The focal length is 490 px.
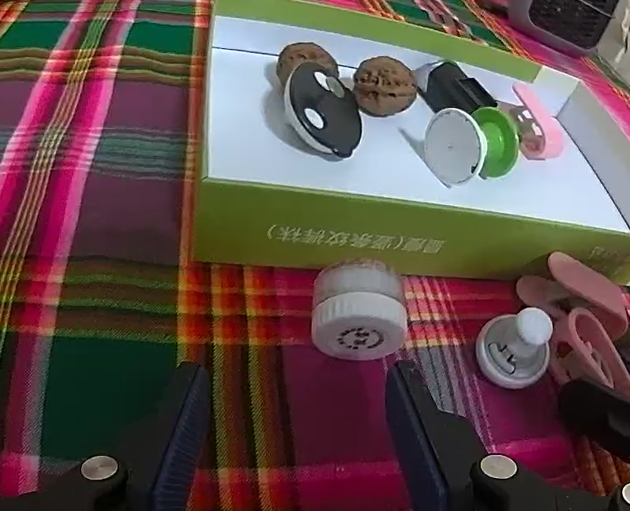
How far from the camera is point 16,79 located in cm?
18.8

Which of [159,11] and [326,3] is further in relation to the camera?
[326,3]

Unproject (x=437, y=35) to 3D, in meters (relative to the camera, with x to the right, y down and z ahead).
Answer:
(0.070, -0.123, 0.247)

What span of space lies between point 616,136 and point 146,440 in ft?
0.96

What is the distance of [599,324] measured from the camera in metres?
0.16

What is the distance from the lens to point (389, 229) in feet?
0.49

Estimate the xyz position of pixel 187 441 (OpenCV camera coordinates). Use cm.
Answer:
(-2.5, 3.8, 9.1)

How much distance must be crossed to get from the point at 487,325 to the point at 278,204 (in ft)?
0.27

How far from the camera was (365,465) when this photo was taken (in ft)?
0.41

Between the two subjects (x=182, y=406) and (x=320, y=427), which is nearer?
(x=182, y=406)

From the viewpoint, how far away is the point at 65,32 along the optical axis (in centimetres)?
22.1

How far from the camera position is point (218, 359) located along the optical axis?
0.437 ft

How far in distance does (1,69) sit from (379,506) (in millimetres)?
245

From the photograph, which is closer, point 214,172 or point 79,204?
point 79,204

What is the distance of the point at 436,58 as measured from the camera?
25.8 cm

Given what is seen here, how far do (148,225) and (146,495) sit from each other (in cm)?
10.3

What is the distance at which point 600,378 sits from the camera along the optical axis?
0.471ft

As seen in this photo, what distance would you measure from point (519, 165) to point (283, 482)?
0.670 feet

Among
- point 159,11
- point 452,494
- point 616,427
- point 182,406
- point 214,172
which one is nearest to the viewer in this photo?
point 452,494

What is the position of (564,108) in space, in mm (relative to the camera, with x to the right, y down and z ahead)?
(173, -100, 292)

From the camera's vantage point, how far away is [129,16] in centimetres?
24.6

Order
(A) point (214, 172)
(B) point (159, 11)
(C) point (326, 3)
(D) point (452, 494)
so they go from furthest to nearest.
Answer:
(C) point (326, 3) → (B) point (159, 11) → (A) point (214, 172) → (D) point (452, 494)

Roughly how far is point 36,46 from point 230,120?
0.12m
